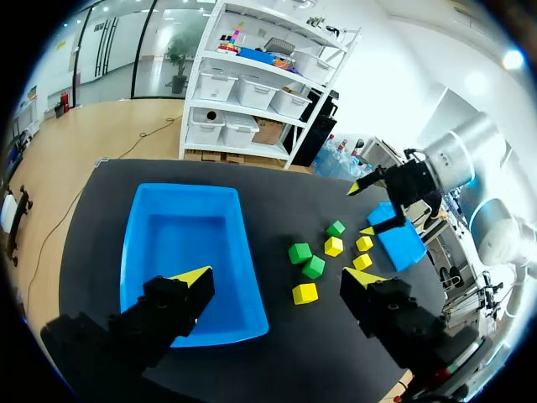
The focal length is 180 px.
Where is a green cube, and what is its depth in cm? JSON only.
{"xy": [299, 252], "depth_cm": 31.2}
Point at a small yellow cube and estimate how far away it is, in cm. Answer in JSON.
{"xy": [362, 262], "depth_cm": 35.9}
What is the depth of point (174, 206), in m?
0.270
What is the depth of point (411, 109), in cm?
216.7
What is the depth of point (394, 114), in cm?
221.8
